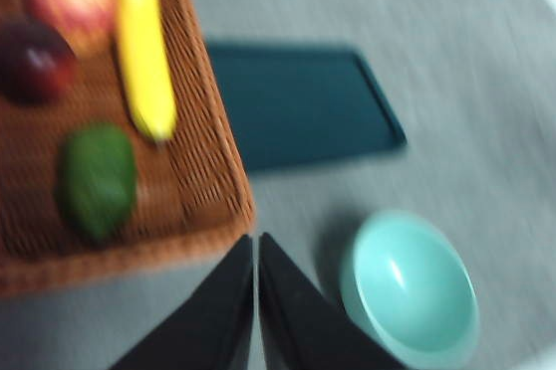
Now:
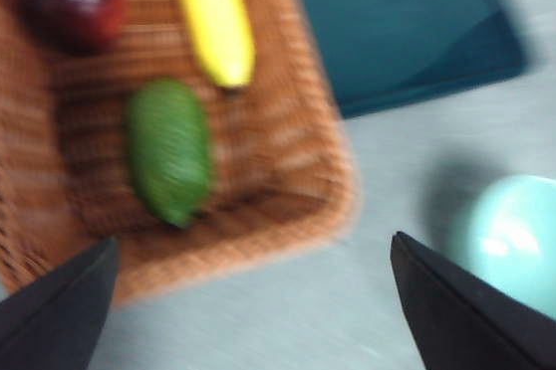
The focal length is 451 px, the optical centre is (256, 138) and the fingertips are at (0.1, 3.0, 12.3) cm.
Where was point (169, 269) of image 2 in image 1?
[88, 263]
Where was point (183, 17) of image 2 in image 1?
[123, 86]
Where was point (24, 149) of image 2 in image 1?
out of view
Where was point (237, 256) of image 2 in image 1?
[149, 258]
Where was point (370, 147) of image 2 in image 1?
[278, 201]
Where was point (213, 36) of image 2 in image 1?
[146, 94]
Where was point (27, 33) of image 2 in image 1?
out of view
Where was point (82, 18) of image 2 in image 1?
[37, 72]
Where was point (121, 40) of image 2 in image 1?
[68, 97]
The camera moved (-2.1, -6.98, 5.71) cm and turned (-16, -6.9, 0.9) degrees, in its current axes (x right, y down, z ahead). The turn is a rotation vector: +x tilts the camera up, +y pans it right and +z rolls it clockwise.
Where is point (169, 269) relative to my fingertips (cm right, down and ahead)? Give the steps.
Same point in image 1: (88, 263)
Lens distortion: small
Corrected for the turn = (88, 263) rotated by (16, 6.9, -0.9) degrees = (153, 134)
Shift in y = 134 − 269 = -135 px
Pixels from centre = 134 − 138 = -4 px
Depth = (focal length × move down − pixels from centre × move ahead) / shift = (451 × (-6.98) − (-4) × 5.71) / (-135) = (-3147.98 − (-22.84)) / (-135) = -3125.14 / (-135) = 23.1 cm
Right of the camera = (x − centre x) × depth / focal length = (169 − 256) × 23.1 / 451 = -4.5 cm
Down from the camera = (y − centre y) × depth / focal length = (269 − 138) × 23.1 / 451 = 6.7 cm
From the fingertips = (right, down, depth) − fingertips = (-4.5, 6.7, 23.1) − (0.1, 3.0, 12.3) = (-4.6, 3.7, 10.8) cm
Between the fingers? no
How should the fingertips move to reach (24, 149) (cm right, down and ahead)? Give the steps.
Same point in image 1: out of view, so can't triangulate
Depth ≈ 24.8 cm
Right of the camera = (x − centre x) × depth / focal length = (24 − 256) × 24.8 / 451 = -12.8 cm
Down from the camera = (y − centre y) × depth / focal length = (149 − 138) × 24.8 / 451 = 0.6 cm
From the fingertips = (right, down, depth) − fingertips = (-12.8, 0.6, 24.8) − (0.1, 3.0, 12.3) = (-12.9, -2.4, 12.5) cm
Between the fingers? no
